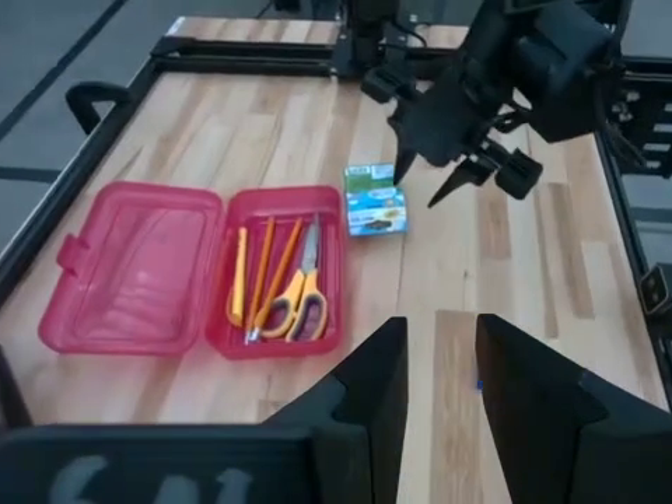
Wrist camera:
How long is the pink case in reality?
About 287 millimetres.

